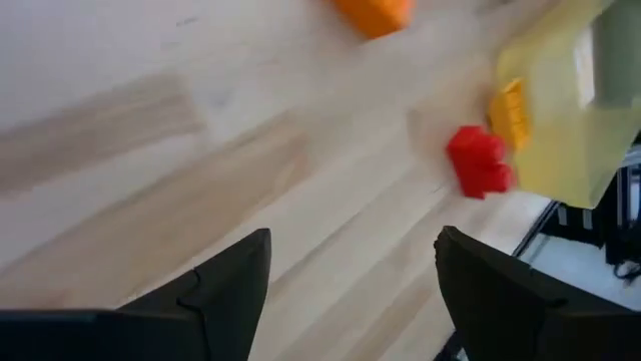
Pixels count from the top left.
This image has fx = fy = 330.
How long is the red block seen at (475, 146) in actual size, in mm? 61 mm
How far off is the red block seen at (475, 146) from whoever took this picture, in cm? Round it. 27 cm
